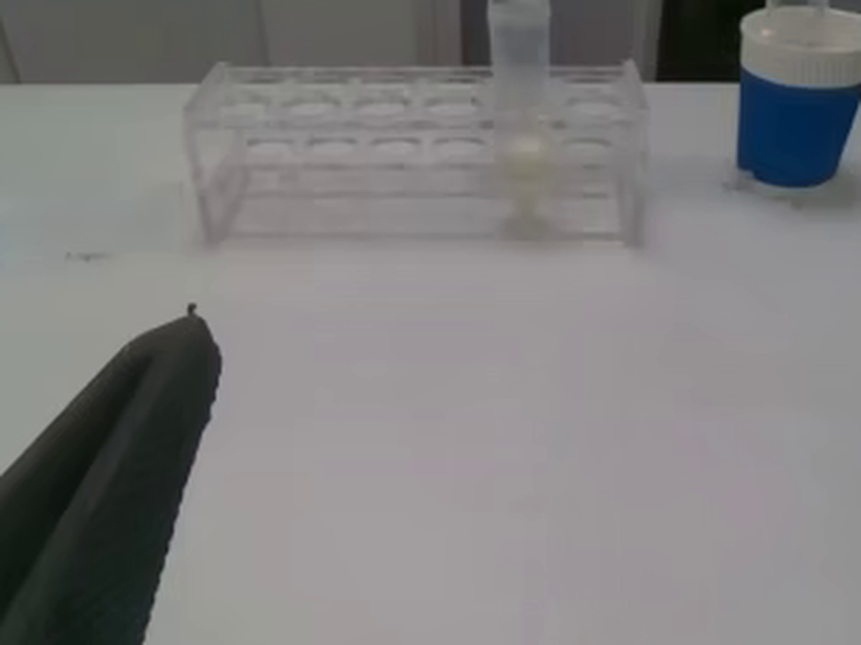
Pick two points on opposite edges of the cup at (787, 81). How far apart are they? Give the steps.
Real size: about 6.8 cm
Endpoints: (741, 65), (857, 107)
Size in pixels = sqrt((857 - 741)^2 + (107 - 65)^2) = 123 px
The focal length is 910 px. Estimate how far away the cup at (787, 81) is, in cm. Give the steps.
Depth = focal length * real size / size in pixels = 910 * 6.8 / 123 = 50.3 cm
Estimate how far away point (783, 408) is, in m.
0.385
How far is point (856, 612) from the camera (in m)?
0.304
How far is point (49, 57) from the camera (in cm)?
139.2
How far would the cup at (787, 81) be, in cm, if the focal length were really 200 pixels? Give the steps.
Depth = focal length * real size / size in pixels = 200 * 6.8 / 123 = 11.1 cm
